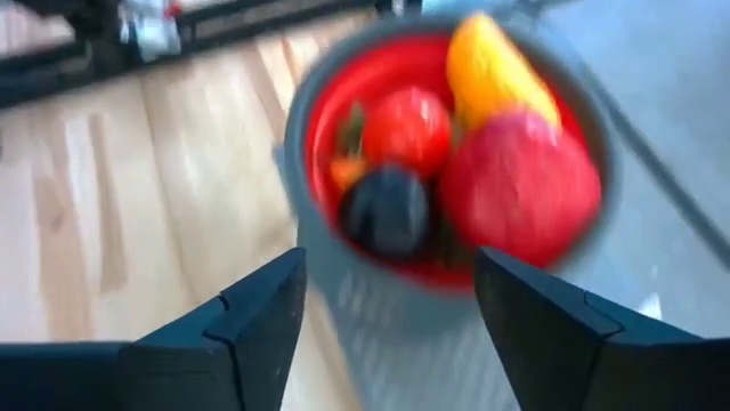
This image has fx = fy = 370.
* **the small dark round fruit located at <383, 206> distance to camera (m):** 0.19
